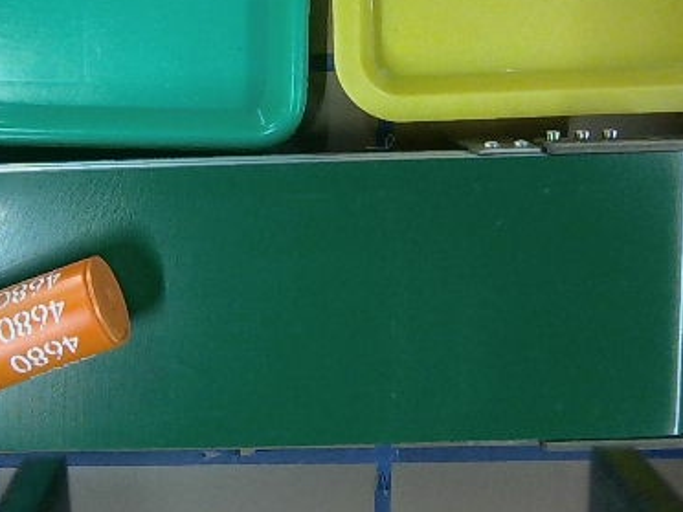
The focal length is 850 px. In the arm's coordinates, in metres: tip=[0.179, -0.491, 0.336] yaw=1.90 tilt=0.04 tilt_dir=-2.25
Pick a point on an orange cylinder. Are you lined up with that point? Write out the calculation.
Orange cylinder: at (59, 318)
Spot straight below the gripper: (297, 236)
Error right in the picture ≈ -0.115 m
Error up in the picture ≈ -0.034 m
Picture right, in the arm's axes = (cos(yaw), sin(yaw)) = (cos(1.90), sin(1.90)) = (-0.323, 0.946)
Picture up, in the arm's axes = (-sin(yaw), cos(yaw)) = (-0.946, -0.323)
Move = error right · picture right + error up · picture up = -0.115 · (-0.323, 0.946) + (-0.034) · (-0.946, -0.323) = (0.069, -0.098) m
Target = tip + move = (0.179, -0.491) + (0.069, -0.098) = (0.248, -0.589) m
Length of the move = √(0.069² + (-0.098)²) = 0.120 m
Lined up (within 0.02 m)? 0.120 ≥ 0.02, so no
